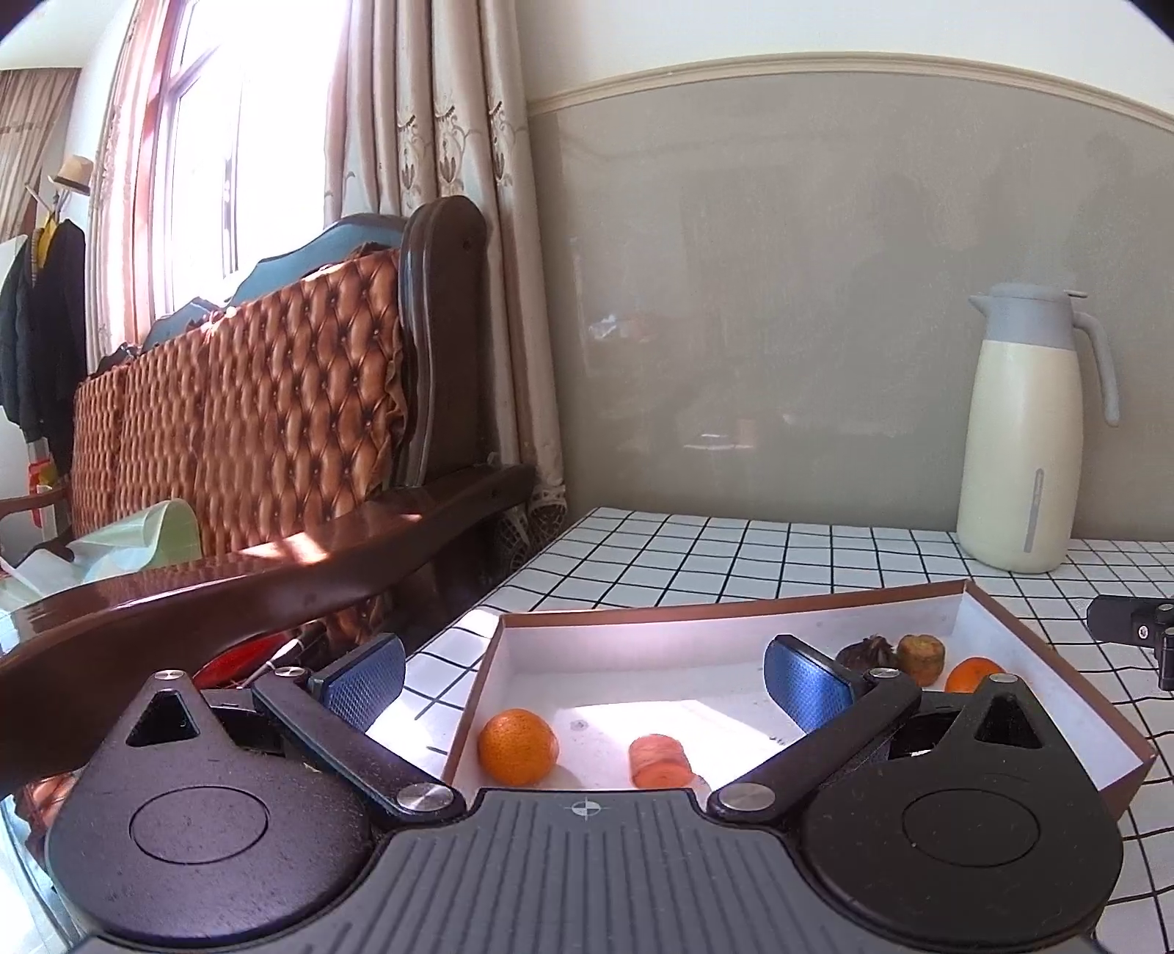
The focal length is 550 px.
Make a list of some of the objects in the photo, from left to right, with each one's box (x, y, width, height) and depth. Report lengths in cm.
1. brown tufted leather sofa: [0, 197, 533, 599]; 59.9 cm
2. beige curtain: [326, 0, 240, 565]; 57.8 cm
3. white tray: [444, 580, 712, 235]; 33.8 cm
4. orange fruit: [478, 708, 81, 79]; 24.5 cm
5. dark brown fruit: [835, 635, 64, 38]; 29.0 cm
6. orange fruit: [944, 657, 61, 36]; 24.6 cm
7. white thermos jug: [958, 283, 161, 289]; 38.4 cm

